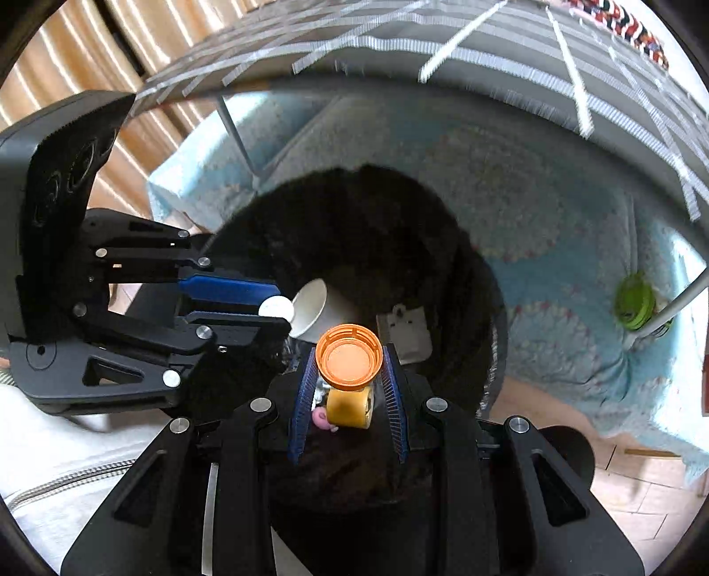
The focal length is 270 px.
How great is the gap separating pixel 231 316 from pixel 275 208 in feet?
0.38

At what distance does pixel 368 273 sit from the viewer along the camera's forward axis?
31.5 centimetres

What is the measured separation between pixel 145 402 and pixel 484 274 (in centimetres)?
18.1

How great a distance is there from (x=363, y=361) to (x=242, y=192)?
1.522 feet

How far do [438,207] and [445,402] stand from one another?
12.1cm

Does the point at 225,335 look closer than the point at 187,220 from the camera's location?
Yes

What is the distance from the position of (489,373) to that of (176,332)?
0.514 feet

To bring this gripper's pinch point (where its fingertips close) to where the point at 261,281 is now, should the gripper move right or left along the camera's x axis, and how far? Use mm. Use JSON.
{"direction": "left", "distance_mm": 54}

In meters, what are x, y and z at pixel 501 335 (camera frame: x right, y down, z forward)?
(0.085, 0.026, 0.137)

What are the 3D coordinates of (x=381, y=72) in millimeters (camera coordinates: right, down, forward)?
(9, -66, 63)

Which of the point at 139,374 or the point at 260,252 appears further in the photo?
the point at 260,252

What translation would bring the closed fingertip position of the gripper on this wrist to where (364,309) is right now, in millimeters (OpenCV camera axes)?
(13, -12, 187)

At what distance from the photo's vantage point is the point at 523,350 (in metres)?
0.27

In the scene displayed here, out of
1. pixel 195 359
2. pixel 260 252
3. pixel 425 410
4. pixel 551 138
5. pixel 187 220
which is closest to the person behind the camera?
pixel 551 138

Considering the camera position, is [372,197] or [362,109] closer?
[372,197]

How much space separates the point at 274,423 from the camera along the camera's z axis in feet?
0.24

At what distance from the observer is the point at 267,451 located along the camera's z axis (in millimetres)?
65

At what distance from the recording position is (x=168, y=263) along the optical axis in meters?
0.12

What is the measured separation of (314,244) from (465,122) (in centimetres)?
36.4

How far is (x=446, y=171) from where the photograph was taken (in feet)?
1.18

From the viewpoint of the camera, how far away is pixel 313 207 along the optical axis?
0.701 feet

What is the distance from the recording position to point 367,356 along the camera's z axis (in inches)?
4.90

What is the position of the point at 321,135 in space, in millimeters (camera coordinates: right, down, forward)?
(-61, -295, 462)

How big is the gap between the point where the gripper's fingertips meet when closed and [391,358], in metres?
0.03

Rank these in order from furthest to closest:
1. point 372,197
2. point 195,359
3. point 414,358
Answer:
point 414,358 → point 372,197 → point 195,359

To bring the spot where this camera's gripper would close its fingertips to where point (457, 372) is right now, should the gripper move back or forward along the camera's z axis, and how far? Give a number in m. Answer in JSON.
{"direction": "forward", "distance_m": 0.037}

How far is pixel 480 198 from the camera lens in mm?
333
